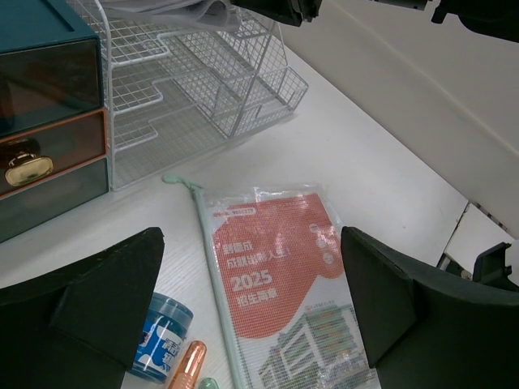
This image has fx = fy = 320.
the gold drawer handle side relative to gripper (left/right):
left
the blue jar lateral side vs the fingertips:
left
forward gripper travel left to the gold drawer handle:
0.121 m
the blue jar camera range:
0.319 m
